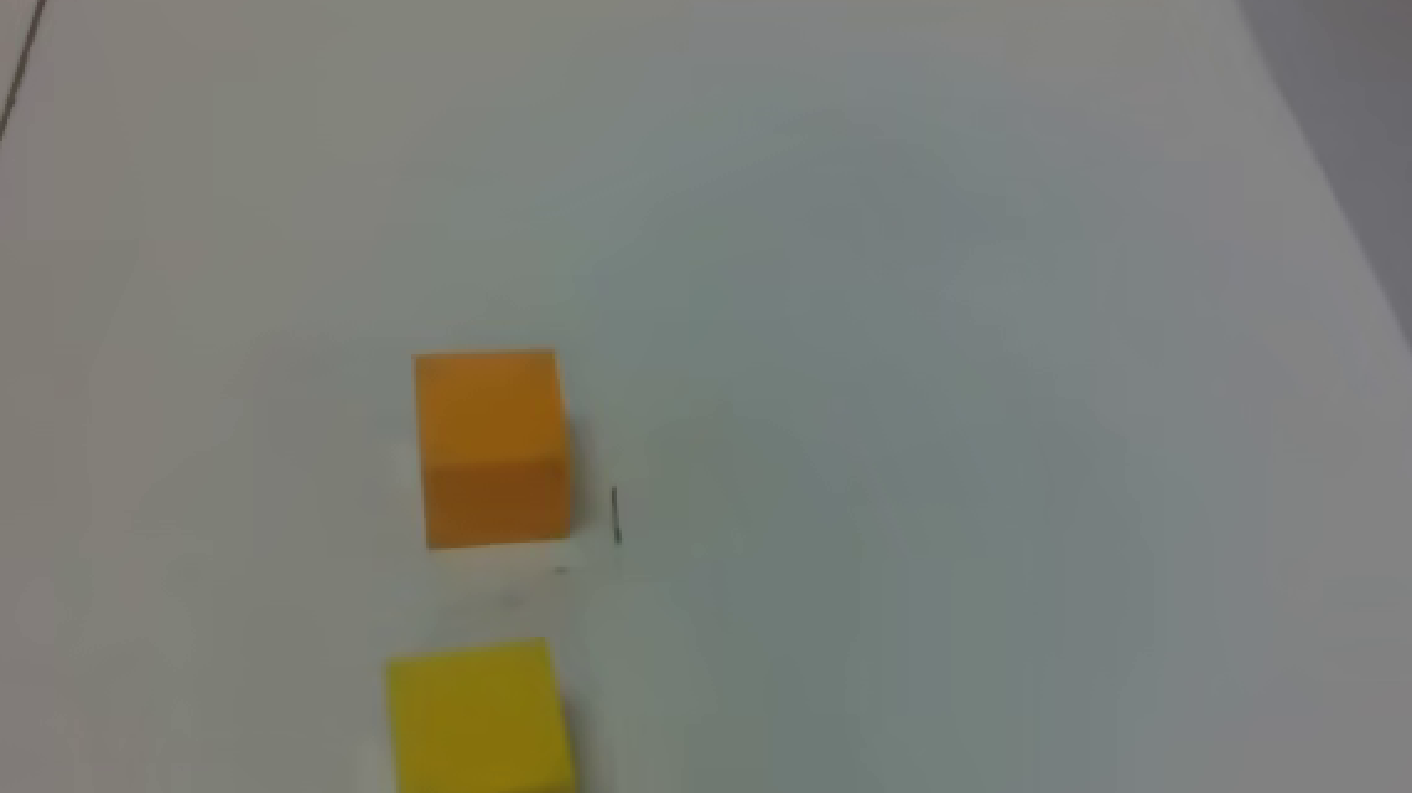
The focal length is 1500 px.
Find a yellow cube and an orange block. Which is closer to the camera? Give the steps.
Yellow cube: pixel (476, 714), depth ≈ 36.6 cm
Orange block: pixel (494, 424), depth ≈ 42.0 cm
Compare the depths: 36.6 < 42.0
Answer: yellow cube
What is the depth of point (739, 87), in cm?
60.2
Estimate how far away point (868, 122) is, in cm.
59.8
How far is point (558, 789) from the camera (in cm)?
36.2
